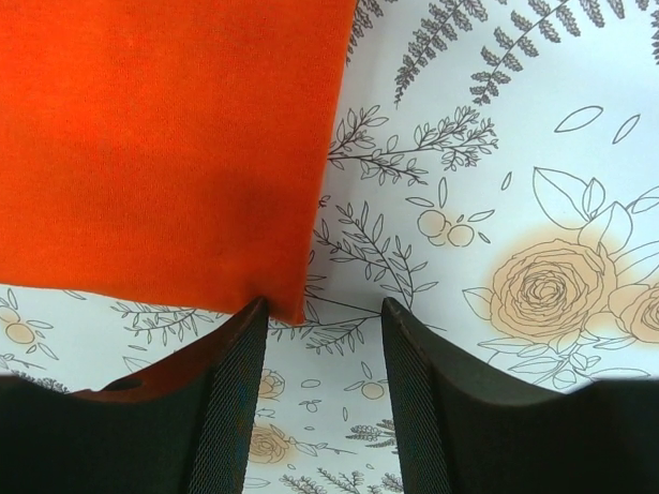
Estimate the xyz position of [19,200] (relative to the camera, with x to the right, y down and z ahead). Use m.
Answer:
(-0.102, -0.015, 0.136)

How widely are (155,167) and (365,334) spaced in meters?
0.093

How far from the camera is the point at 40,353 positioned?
18.0 centimetres

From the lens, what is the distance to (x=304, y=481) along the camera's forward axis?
20.3 cm

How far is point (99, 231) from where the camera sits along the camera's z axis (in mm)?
141

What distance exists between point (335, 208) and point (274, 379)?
0.081m

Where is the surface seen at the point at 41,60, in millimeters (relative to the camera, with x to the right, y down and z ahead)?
(-82, -53, 119)

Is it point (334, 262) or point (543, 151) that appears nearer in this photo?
point (543, 151)

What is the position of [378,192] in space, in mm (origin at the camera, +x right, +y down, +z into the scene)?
(15, -17, 132)

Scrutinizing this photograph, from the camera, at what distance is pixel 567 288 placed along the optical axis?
0.141 m

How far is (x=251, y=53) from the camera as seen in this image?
0.115 metres

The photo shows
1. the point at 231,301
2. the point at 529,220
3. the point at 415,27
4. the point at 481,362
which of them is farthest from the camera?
the point at 231,301

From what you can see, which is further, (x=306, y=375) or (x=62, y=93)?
(x=306, y=375)

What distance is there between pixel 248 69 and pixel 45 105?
0.063 m

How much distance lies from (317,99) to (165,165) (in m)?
0.052

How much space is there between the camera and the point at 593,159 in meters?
0.122

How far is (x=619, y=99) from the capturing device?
0.114 meters

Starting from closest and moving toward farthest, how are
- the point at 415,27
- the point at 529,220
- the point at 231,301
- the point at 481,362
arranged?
the point at 481,362 → the point at 415,27 → the point at 529,220 → the point at 231,301

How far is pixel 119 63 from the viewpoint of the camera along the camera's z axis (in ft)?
0.388

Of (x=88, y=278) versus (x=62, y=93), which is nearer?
(x=62, y=93)

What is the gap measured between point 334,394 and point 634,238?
0.121 metres

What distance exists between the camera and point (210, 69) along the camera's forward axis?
11.7cm

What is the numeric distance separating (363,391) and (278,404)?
1.50 inches
